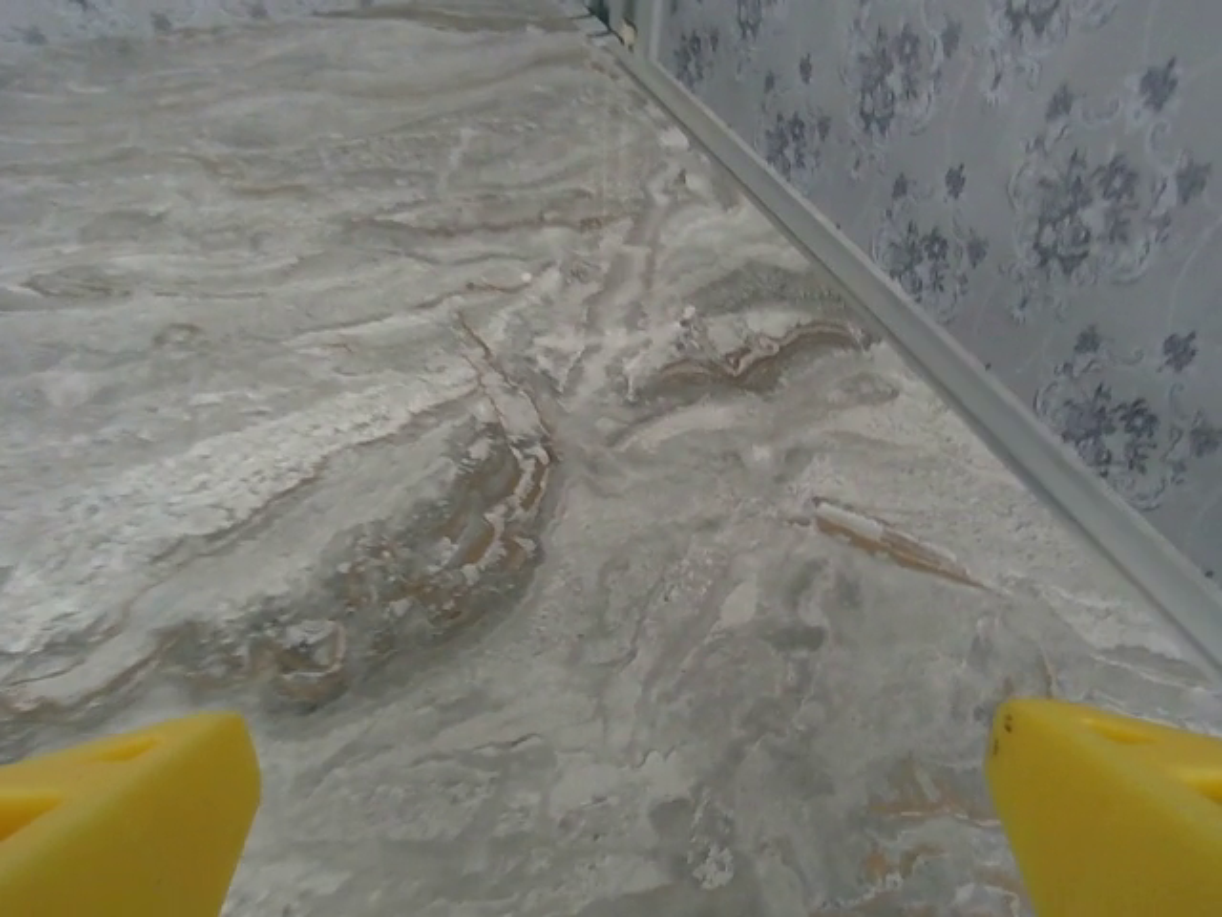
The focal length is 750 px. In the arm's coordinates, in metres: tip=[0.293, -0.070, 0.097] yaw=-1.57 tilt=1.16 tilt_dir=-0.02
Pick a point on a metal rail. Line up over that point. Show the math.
Metal rail: pixel (917, 325)
Spot straight below the gripper: (610, 889)
Gap right in the picture ≈ 0.154 m
Gap up in the picture ≈ 0.251 m
Picture right, in the arm's axes = (cos(yaw), sin(yaw)) = (cos(-1.57), sin(-1.57)) = (0.001, -1.000)
Picture up, in the arm's axes = (-sin(yaw), cos(yaw)) = (1.000, 0.001)
Move = gap right × picture right + gap up × picture up = 0.154 × (0.001, -1.000) + 0.251 × (1.000, 0.001) = (0.251, -0.154) m
New position = tip + move = (0.293, -0.070) + (0.251, -0.154) = (0.544, -0.224) m
Distance to move = √(0.251² + (-0.154)²) = 0.294 m
Lined up before moving (within 0.02 m)? 0.294 ≥ 0.02, so no
